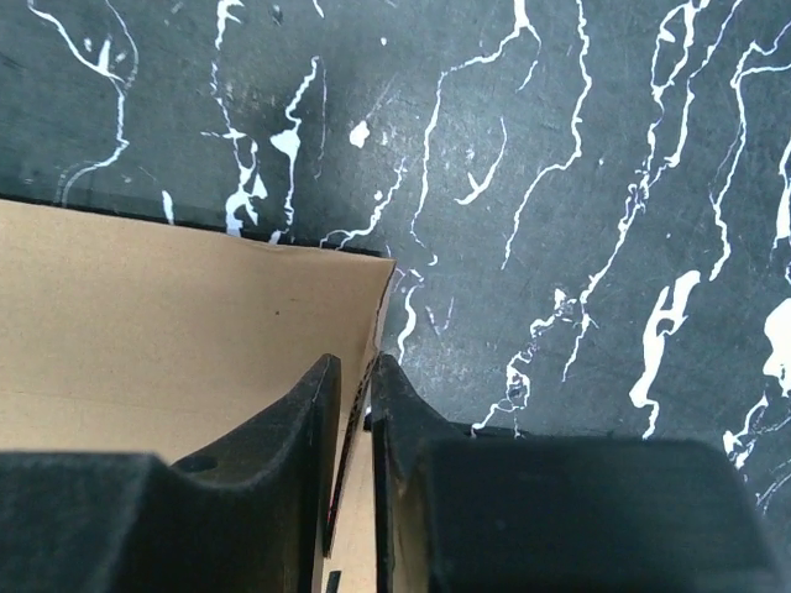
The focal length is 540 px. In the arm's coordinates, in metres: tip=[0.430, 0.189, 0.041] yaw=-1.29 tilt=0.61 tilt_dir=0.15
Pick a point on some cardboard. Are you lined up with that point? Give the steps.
Cardboard: pixel (68, 330)
Where the gripper would land if lowered vertically: (348, 338)
Offset right in the picture ~ -0.083 m
Offset up in the picture ~ 0.006 m
Picture right, in the arm's axes = (cos(yaw), sin(yaw)) = (cos(-1.29), sin(-1.29)) = (0.277, -0.961)
Picture up, in the arm's axes = (-sin(yaw), cos(yaw)) = (0.961, 0.277)
Move = offset right * picture right + offset up * picture up = -0.083 * (0.277, -0.961) + 0.006 * (0.961, 0.277) = (-0.017, 0.081) m
Target = tip + move = (0.430, 0.189) + (-0.017, 0.081) = (0.413, 0.270) m
Distance to move = sqrt((-0.017)**2 + 0.081**2) = 0.083 m
Lined up (within 0.02 m)? 0.083 >= 0.02, so no
